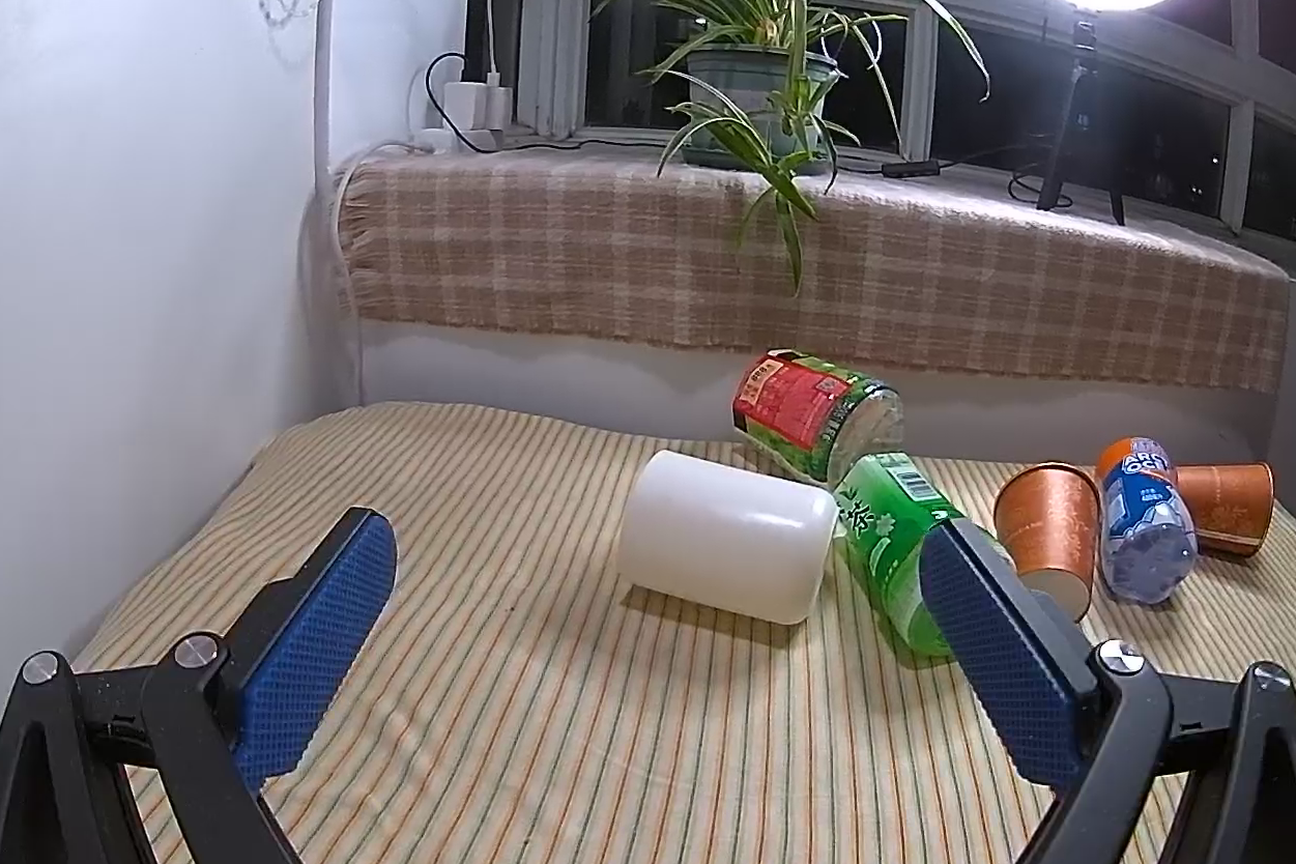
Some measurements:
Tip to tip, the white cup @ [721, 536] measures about 3.8in.
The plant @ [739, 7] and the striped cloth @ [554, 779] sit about 24.5in from each other.
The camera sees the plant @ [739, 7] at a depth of 22.1in.
